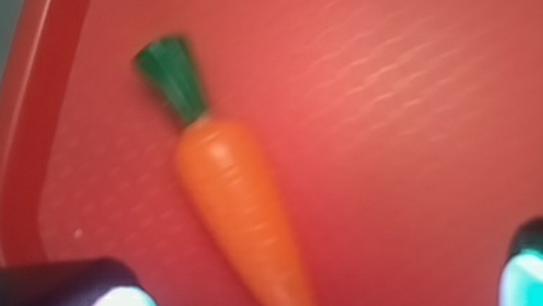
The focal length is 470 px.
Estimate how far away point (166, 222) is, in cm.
18.8
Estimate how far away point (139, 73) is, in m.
0.194
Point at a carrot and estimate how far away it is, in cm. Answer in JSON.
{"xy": [220, 162], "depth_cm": 18.0}
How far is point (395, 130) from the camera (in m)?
0.201
